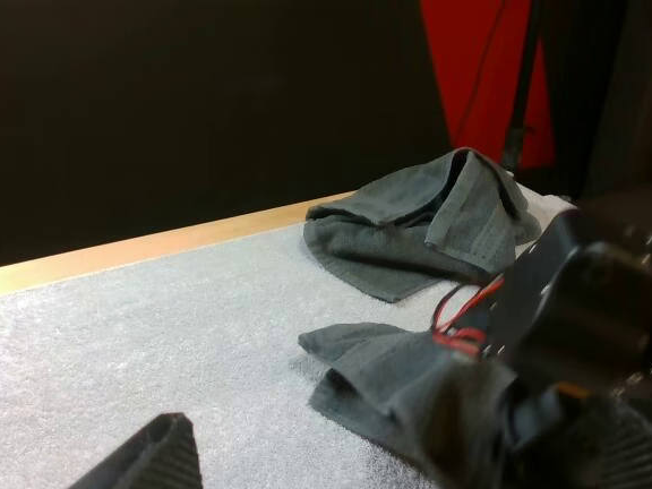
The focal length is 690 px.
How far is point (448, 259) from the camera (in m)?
0.691
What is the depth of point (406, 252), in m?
0.691
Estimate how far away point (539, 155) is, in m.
1.282
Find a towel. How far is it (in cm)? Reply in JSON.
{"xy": [448, 217], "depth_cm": 69.1}
